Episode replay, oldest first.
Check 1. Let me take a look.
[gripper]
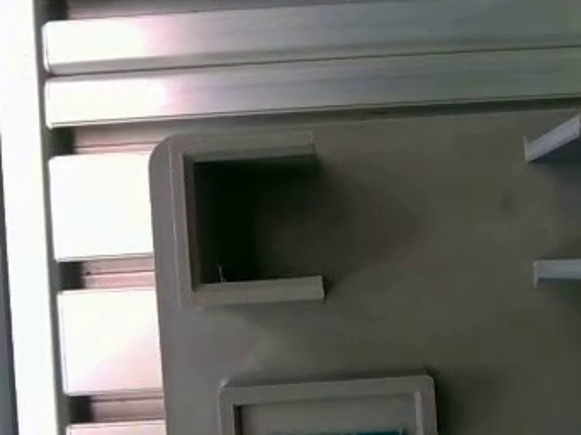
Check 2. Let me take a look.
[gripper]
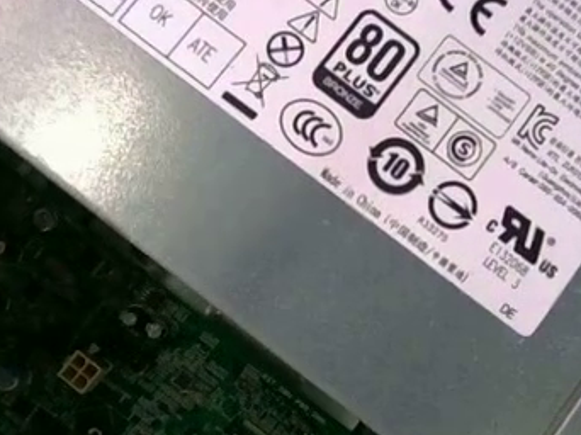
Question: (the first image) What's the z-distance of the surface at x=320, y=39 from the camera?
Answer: 20.2 cm.

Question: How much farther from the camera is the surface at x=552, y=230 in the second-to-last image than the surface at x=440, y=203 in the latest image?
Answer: 10.8 cm.

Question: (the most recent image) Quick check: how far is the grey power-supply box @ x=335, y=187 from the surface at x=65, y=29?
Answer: 3.7 cm.

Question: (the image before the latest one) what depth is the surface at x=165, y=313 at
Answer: 19.3 cm.

